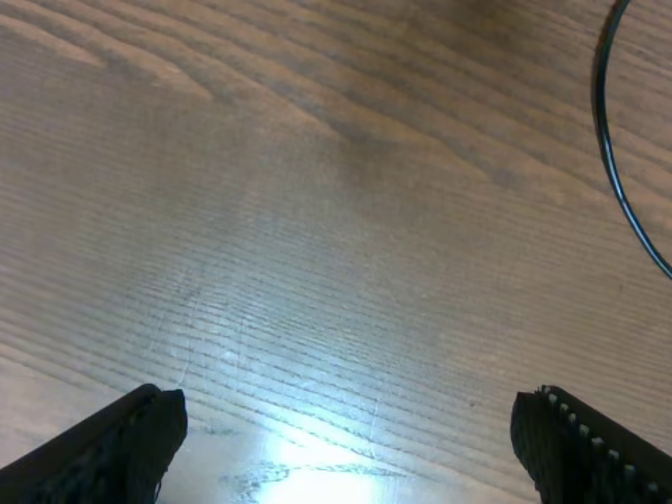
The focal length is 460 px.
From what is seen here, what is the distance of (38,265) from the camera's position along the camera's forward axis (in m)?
0.261

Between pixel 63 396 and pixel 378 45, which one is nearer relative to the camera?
pixel 378 45

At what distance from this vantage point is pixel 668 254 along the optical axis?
25.6 cm

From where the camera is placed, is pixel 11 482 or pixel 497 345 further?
pixel 497 345

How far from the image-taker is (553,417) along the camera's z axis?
90 millimetres

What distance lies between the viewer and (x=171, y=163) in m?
0.254

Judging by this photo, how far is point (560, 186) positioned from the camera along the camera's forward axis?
0.253 meters

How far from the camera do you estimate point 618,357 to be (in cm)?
26.4

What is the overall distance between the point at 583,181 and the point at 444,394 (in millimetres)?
147

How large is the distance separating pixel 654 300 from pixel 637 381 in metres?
0.050

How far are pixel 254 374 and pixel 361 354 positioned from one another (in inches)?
2.52

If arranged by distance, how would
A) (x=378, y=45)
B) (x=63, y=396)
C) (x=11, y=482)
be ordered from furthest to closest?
1. (x=63, y=396)
2. (x=378, y=45)
3. (x=11, y=482)

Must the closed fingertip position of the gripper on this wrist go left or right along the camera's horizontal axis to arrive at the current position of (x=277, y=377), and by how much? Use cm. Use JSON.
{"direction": "left", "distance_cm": 3.6}

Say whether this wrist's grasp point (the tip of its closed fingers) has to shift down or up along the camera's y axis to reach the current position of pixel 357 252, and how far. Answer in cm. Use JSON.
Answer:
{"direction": "up", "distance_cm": 3.3}

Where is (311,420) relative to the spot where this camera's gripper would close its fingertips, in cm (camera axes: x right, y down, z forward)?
(-1.7, 6.6, 17.5)

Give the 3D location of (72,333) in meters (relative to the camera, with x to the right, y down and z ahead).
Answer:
(-0.152, 0.047, 0.266)

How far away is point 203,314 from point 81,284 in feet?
0.232

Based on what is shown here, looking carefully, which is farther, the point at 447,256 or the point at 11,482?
the point at 447,256

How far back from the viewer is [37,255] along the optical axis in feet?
0.856

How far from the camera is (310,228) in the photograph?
0.258m

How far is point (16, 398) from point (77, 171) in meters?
0.138

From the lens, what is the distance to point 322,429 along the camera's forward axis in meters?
0.271

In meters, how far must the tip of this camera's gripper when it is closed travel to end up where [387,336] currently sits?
0.172

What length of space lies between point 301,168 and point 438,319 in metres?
0.117

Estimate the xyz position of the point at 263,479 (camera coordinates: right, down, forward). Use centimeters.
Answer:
(-4.3, 13.7, 27.5)

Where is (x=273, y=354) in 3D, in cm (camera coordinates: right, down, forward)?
(-3.6, 6.0, 26.6)

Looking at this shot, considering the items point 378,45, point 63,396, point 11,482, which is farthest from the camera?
point 63,396
